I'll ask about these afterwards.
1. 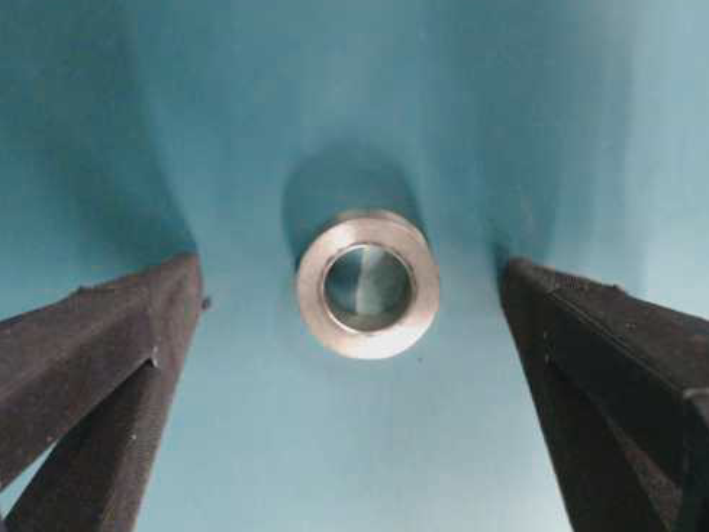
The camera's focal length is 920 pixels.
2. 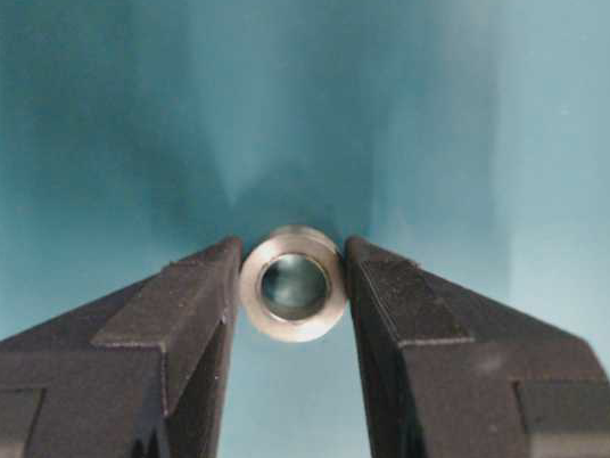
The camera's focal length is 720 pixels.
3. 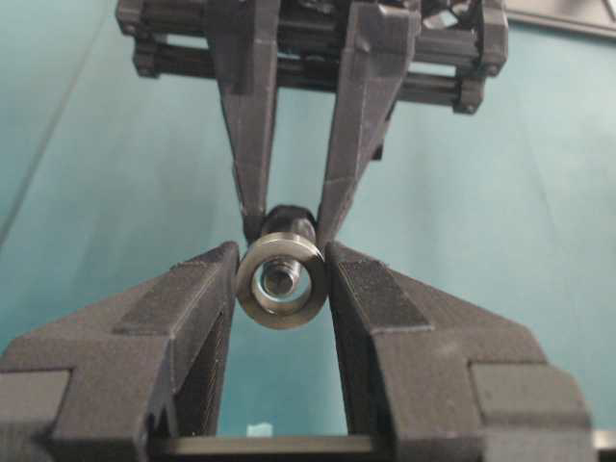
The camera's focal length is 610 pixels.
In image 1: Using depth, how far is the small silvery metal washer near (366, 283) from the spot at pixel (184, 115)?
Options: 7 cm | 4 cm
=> 4 cm
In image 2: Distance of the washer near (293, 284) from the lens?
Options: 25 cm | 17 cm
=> 17 cm
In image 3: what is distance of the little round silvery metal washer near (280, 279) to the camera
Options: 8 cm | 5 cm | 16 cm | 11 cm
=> 16 cm
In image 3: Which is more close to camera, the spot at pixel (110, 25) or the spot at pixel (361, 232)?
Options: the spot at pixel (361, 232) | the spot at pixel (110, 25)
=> the spot at pixel (361, 232)
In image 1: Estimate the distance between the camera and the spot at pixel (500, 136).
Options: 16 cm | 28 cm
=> 16 cm
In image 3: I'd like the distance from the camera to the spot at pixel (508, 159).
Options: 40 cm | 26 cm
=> 40 cm
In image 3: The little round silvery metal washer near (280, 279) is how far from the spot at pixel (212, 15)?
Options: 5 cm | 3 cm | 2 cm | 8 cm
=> 8 cm
